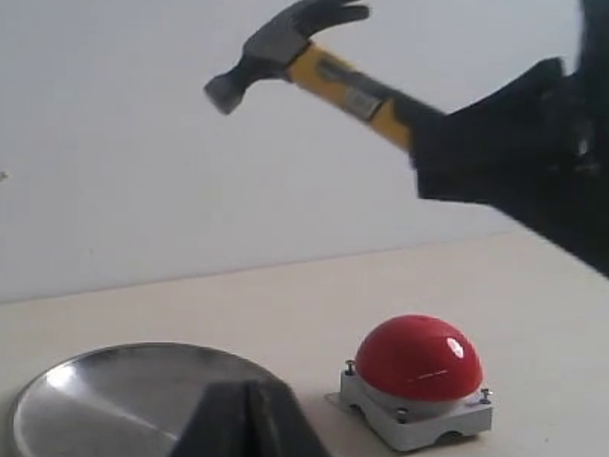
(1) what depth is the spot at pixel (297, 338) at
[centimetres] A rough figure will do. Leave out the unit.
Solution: 68
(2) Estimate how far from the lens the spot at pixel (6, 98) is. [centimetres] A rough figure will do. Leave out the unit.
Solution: 63
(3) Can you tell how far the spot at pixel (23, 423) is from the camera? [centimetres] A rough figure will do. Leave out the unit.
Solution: 48
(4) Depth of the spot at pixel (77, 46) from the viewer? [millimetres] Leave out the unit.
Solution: 647
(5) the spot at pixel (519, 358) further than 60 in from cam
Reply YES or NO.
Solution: NO.
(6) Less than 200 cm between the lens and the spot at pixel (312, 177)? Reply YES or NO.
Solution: YES.
